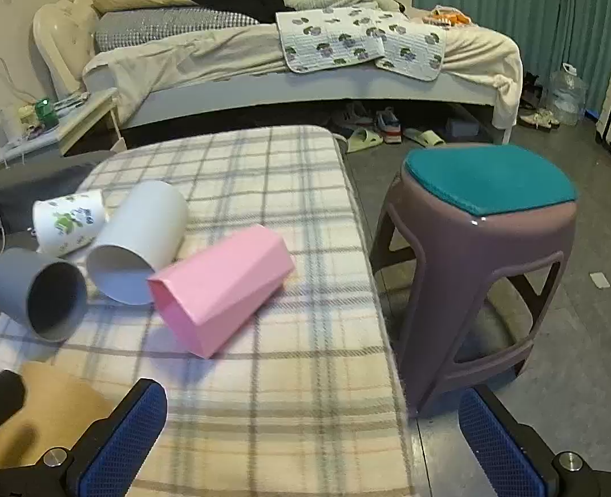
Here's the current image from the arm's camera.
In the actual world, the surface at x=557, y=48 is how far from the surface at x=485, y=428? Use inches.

approx. 153.5 in

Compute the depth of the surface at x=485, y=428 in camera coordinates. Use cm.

approx. 8.0 cm

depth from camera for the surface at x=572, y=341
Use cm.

approx. 75.4 cm

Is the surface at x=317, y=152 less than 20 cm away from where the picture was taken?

no

